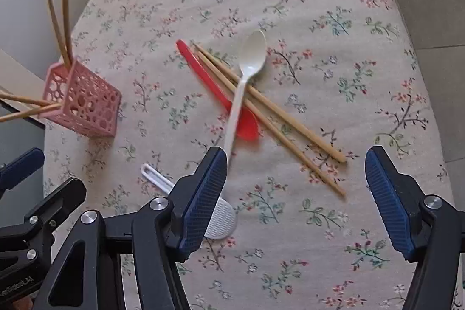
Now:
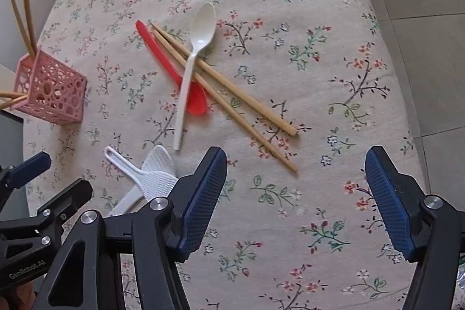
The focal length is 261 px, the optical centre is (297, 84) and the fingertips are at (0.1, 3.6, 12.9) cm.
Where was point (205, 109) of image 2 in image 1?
[256, 135]
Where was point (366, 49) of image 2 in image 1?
[408, 84]
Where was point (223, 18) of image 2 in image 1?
[271, 46]
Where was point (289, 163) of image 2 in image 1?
[338, 188]
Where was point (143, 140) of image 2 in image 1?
[187, 160]
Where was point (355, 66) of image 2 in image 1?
[399, 99]
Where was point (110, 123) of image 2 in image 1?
[148, 141]
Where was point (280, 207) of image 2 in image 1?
[327, 229]
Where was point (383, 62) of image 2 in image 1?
[422, 96]
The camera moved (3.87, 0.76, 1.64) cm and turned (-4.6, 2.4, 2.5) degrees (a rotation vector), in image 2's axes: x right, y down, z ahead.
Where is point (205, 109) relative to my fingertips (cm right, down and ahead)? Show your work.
In image 1: (256, 135)
Lens distortion: too large to triangulate
Estimated depth: about 23.8 cm
Right of the camera: about -8.8 cm
Down from the camera: about 2.4 cm
From the fingertips = (right, down, depth) - fingertips = (-8.8, 2.4, 23.8) - (0.1, 3.6, 12.9) = (-8.9, -1.2, 10.9) cm
Between the fingers? no
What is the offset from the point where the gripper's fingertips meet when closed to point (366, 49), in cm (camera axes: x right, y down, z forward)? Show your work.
In image 1: (408, 84)
Lens distortion: too large to triangulate
Estimated depth: about 24.4 cm
Right of the camera: about 6.6 cm
Down from the camera: about -3.3 cm
From the fingertips = (right, down, depth) - fingertips = (6.6, -3.3, 24.4) - (0.1, 3.6, 12.9) = (6.5, -6.9, 11.5) cm
Between the fingers? no
